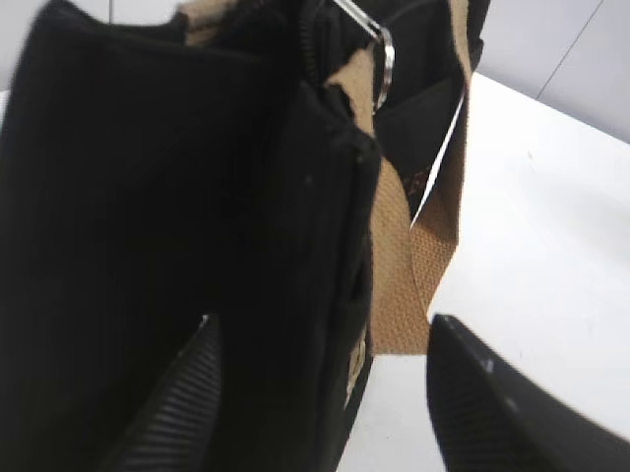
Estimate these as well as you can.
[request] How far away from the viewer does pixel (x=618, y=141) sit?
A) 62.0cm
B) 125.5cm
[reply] A
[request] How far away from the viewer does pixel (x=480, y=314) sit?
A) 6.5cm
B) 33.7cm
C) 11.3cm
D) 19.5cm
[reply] B
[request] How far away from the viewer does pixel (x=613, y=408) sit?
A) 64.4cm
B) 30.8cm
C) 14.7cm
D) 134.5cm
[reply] B
